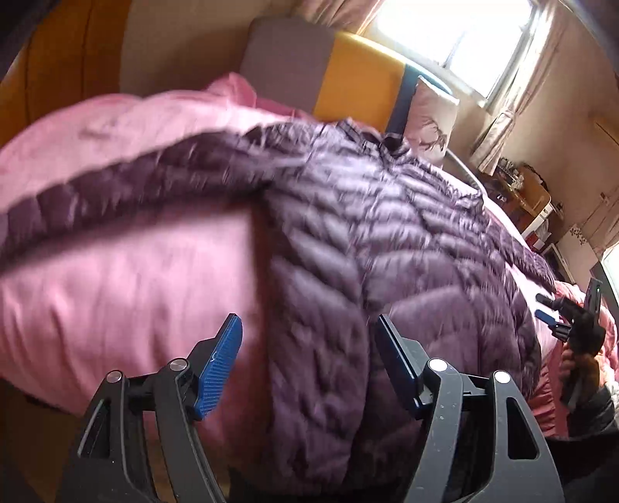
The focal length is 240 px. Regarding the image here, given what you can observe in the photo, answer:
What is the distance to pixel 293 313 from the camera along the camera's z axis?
0.15m

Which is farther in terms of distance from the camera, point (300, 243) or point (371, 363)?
point (300, 243)

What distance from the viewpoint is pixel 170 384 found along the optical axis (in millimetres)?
62

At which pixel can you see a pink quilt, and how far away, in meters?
(116,279), 0.149 meters

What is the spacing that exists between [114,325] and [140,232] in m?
0.09

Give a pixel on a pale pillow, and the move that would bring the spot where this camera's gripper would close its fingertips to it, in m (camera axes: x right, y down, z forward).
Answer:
(431,116), offset (0.589, -0.729, 0.757)

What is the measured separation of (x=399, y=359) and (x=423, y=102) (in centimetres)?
122.4

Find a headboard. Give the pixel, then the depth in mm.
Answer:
(360, 77), 834 mm

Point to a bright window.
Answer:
(476, 43)

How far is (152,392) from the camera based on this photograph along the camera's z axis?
0.204ft

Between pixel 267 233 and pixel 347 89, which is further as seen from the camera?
pixel 347 89

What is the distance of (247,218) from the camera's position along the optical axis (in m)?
0.22

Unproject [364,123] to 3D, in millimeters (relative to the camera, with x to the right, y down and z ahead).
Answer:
(260, -652, 979)

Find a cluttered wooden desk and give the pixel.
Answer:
(530, 194)

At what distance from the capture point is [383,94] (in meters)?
0.90

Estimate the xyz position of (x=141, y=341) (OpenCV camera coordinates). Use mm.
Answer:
(-118, 56, 130)

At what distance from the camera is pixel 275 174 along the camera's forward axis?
0.24m

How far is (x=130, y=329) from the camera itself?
131 millimetres

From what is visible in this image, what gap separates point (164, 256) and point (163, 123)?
0.32 meters

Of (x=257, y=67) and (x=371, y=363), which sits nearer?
(x=371, y=363)

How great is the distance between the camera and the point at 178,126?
32.6cm

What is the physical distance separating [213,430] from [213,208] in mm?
194
